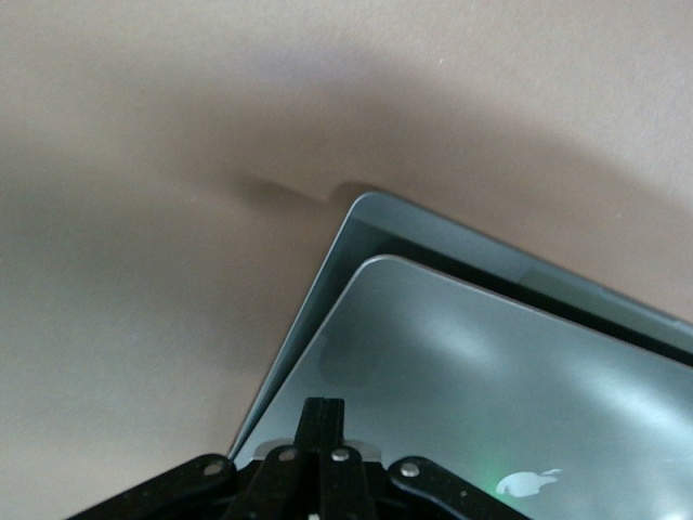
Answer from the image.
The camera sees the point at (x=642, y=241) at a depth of 19.0 cm.
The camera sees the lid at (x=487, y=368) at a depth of 20.0 cm.
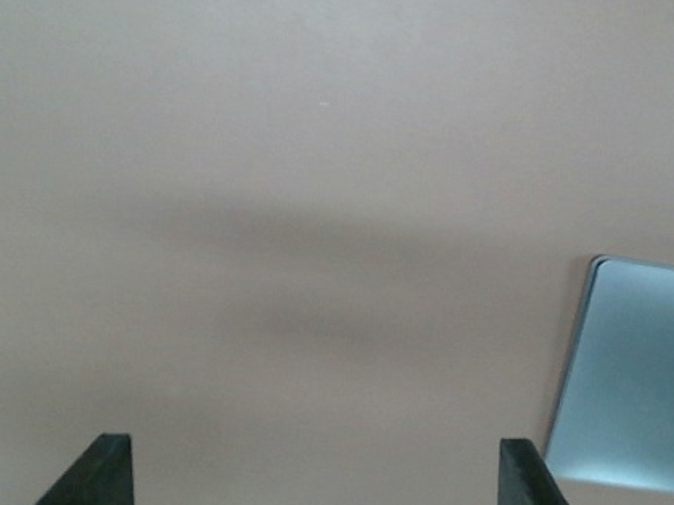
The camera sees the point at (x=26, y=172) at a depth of 50.7 cm.
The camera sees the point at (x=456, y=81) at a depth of 49.6 cm.
